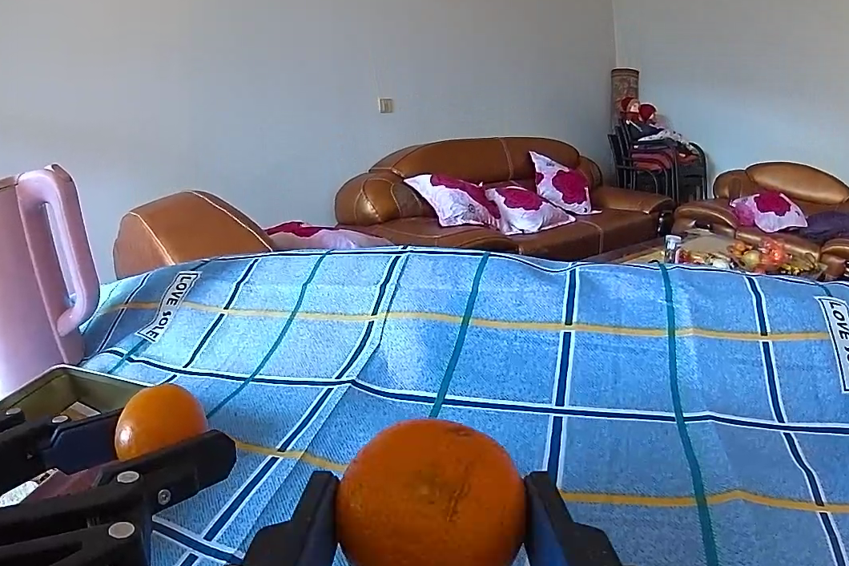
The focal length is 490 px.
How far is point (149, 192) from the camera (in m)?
1.95
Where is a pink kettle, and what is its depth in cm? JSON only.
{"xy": [22, 268], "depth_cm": 35.3}
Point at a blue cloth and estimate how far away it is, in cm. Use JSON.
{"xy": [717, 460], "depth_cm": 23.4}
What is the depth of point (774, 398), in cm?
27.7
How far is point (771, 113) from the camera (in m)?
2.79
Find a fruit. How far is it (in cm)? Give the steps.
Location: (432, 507)
Endpoints: (335, 513), (525, 513)
Size in pixels = 525 − 335 = 190 px
True size ≈ 4.2 cm
Distance = focal length × true size ÷ size in pixels = 490 × 4.2 ÷ 190 = 10.8 cm
